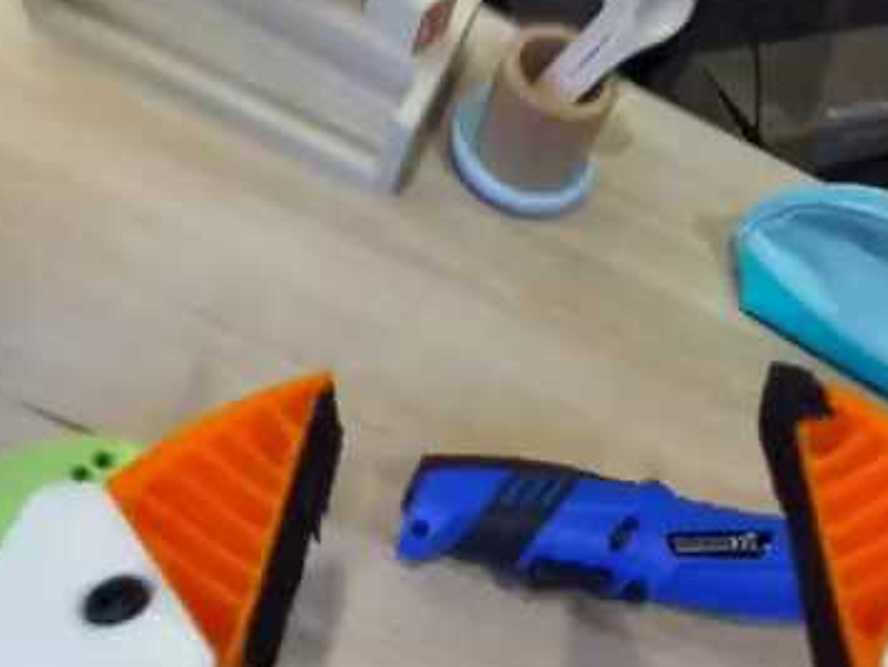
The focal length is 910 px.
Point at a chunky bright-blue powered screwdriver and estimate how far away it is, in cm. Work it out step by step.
Location: (595, 533)
Endpoints: (595, 596), (612, 480)
Size in pixels = √((612 - 595)² + (596 - 480)²) = 117 px
True size ≈ 4.7 cm
Distance from the camera = focal length · true size / size in pixels = 910 · 4.7 / 117 = 36.6 cm
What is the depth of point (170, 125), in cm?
42.2
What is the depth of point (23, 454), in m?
0.326
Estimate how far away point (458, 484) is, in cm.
35.9
